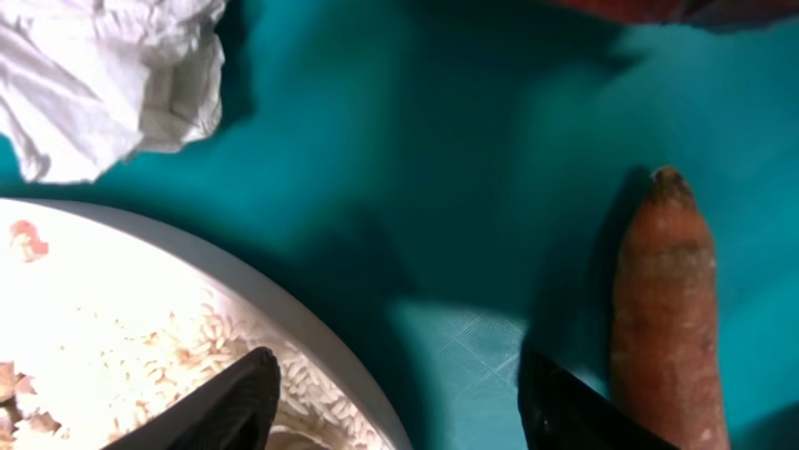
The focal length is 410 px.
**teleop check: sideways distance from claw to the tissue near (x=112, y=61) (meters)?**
0.040 m left.

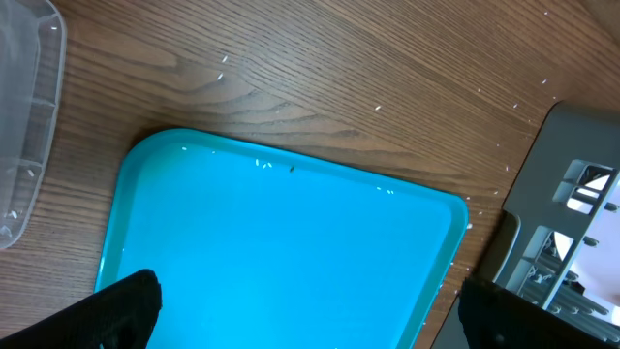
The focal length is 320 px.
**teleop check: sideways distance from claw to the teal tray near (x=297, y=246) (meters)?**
0.015 m left.

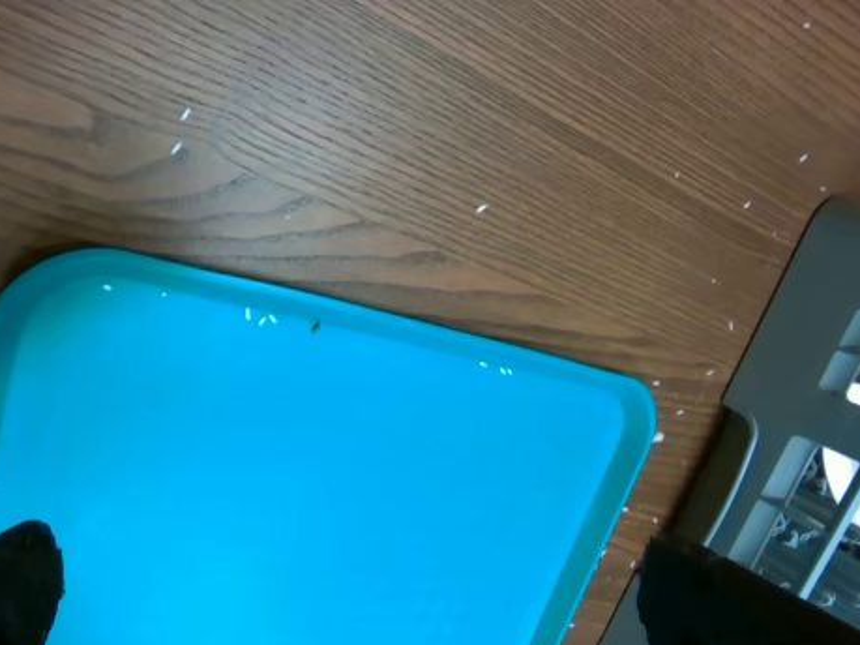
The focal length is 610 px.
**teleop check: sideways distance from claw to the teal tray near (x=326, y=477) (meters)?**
0.015 m left.

